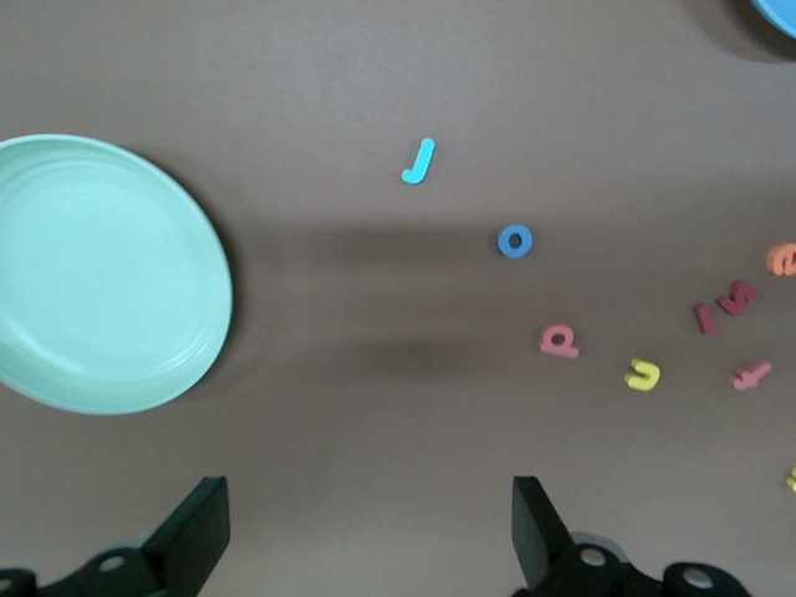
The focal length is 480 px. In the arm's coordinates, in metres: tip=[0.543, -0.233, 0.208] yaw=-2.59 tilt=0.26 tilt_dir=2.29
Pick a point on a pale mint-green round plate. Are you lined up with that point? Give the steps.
Pale mint-green round plate: at (117, 285)
Spot straight below the gripper: (374, 289)
Offset right in the image ≈ -0.187 m
Offset up in the image ≈ 0.013 m
Image right, in the arm's axes = (cos(yaw), sin(yaw)) = (cos(-2.59), sin(-2.59)) = (-0.852, -0.524)
Image up, in the arm's axes = (-sin(yaw), cos(yaw)) = (0.524, -0.852)
Move = offset right · image right + offset up · image up = -0.187 · (-0.852, -0.524) + 0.013 · (0.524, -0.852) = (0.166, 0.087) m
Goal = tip + move = (0.543, -0.233) + (0.166, 0.087) = (0.709, -0.146) m
Length of the move = √(0.166² + 0.087²) = 0.187 m
Lined up (within 0.02 m)? 0.187 ≥ 0.02, so no
